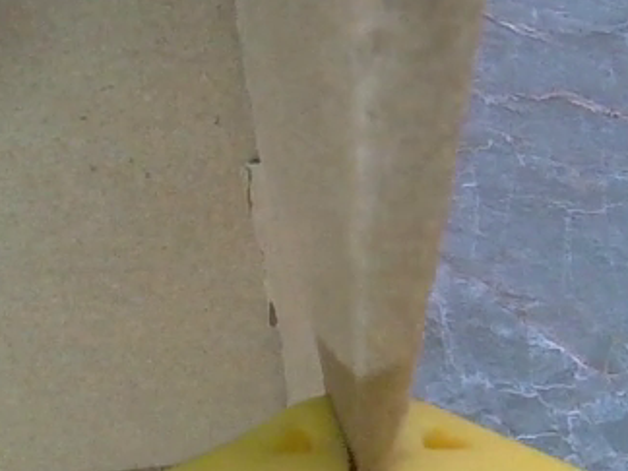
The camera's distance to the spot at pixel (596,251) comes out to 21.2cm.
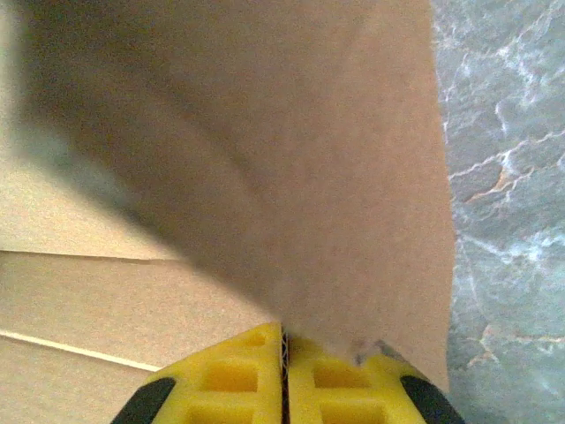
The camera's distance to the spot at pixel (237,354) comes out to 7.2cm.
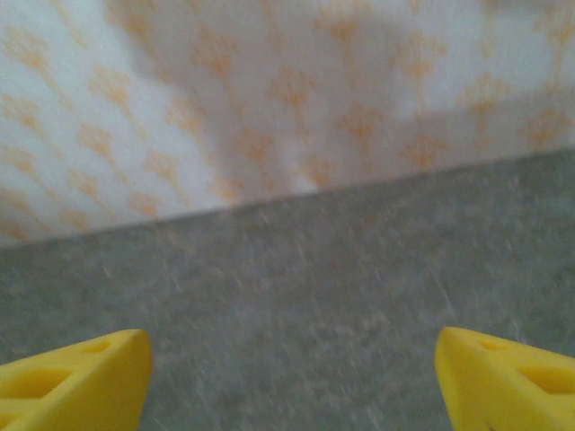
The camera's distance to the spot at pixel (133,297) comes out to 47.4cm.
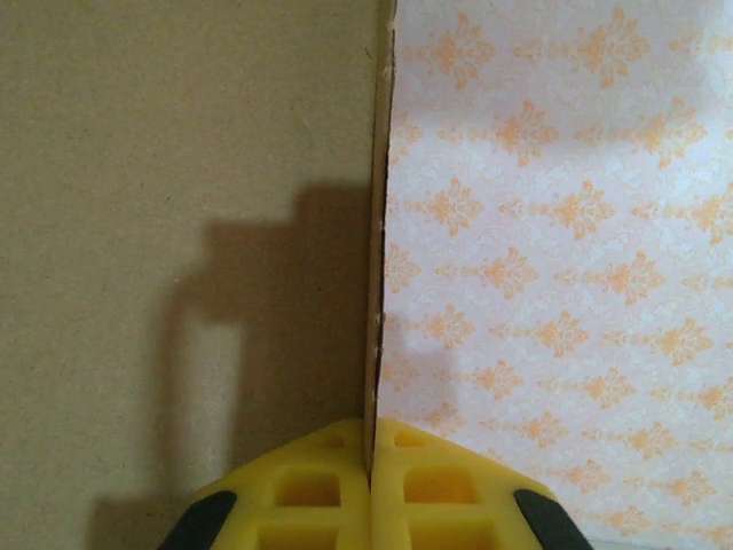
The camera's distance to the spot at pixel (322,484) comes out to 7.3cm.
